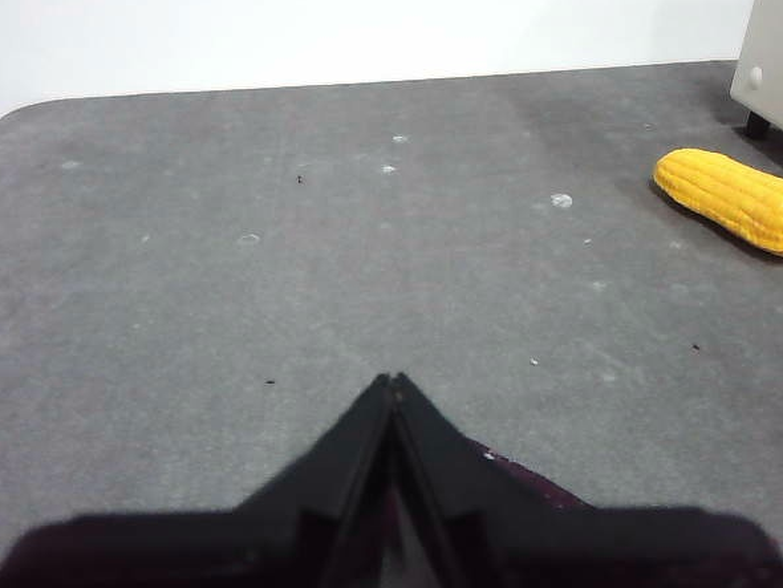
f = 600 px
How far to the side of the end effector does the yellow corn cob lie? A rough figure will do.
Answer:
9 inches right
tcp to the yellow corn cob along the approach axis, how far
A rough figure will do.
Answer:
10 inches
